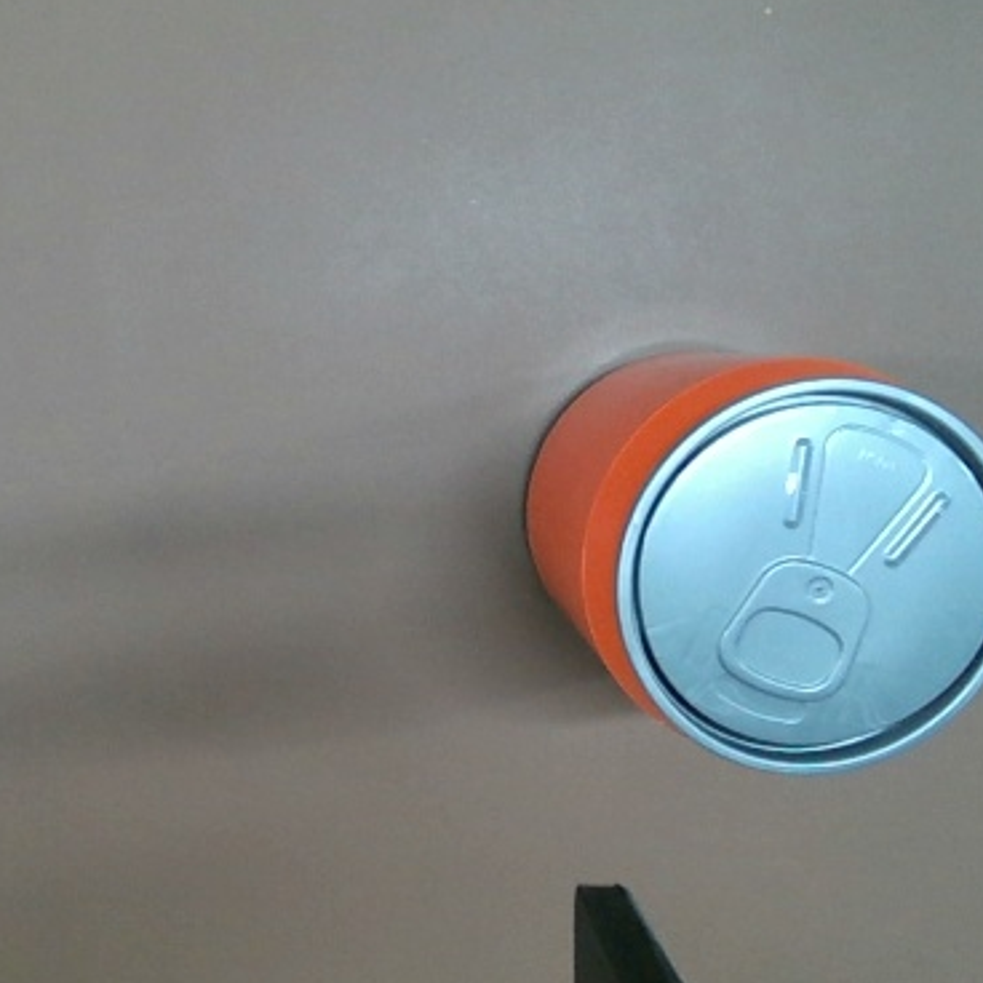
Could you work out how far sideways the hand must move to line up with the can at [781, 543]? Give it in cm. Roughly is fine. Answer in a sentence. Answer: The side offset from the fingertips to the can at [781, 543] works out to 20 cm right.
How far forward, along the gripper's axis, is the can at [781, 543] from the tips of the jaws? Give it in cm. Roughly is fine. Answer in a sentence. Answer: The fingertips would come level with the can at [781, 543] after a forward move of 27 cm.
